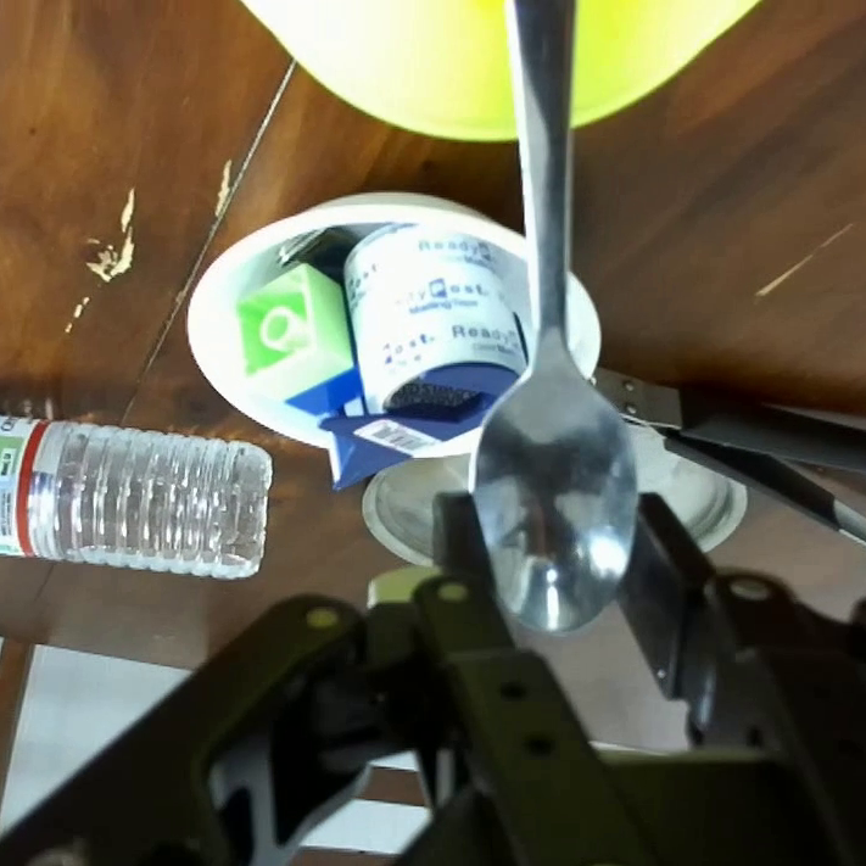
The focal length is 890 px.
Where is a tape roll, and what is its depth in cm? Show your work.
Pixel: (430, 312)
Endpoints: (352, 328), (507, 303)
Size in the image = √((507 - 352)² + (328 - 303)²) = 157 px
Physical size ≈ 4.8 cm
Depth = focal length × physical size / size in the image = 890 × 4.8 / 157 = 27.2 cm
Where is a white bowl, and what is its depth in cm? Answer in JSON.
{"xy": [241, 272], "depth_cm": 27.8}
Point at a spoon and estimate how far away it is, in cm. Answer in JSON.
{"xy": [556, 495], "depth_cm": 15.8}
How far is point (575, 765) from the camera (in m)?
0.084
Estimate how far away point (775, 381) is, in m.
0.367
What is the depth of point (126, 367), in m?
0.381
